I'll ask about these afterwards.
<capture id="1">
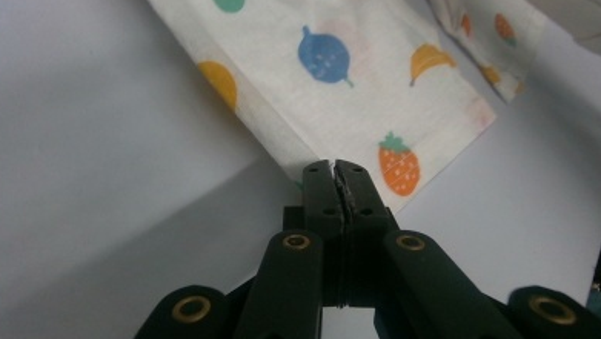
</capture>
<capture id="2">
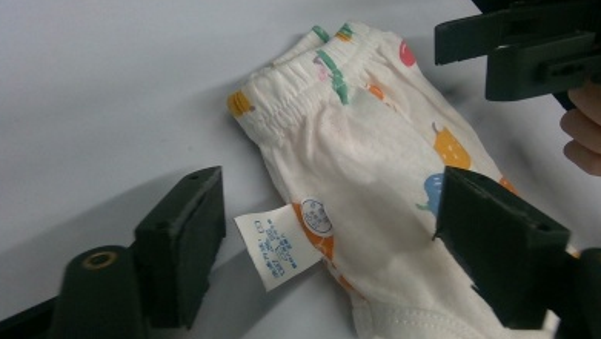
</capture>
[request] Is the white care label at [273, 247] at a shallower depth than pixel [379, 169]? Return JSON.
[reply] {"value": true}
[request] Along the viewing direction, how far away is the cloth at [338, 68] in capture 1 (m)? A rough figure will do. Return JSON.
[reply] {"value_m": 0.16}
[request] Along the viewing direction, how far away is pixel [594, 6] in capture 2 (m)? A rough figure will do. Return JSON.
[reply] {"value_m": 0.17}
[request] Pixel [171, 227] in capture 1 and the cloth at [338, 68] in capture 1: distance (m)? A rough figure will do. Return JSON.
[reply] {"value_m": 0.10}
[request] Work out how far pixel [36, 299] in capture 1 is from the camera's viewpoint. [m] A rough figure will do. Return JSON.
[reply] {"value_m": 0.08}
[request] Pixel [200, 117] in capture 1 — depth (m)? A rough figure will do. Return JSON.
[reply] {"value_m": 0.12}
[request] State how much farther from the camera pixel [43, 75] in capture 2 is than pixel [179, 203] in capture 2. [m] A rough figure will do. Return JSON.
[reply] {"value_m": 0.03}
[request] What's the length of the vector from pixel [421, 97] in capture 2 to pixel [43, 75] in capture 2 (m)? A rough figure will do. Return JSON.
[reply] {"value_m": 0.16}
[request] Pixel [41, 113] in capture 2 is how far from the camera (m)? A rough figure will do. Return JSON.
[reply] {"value_m": 0.10}
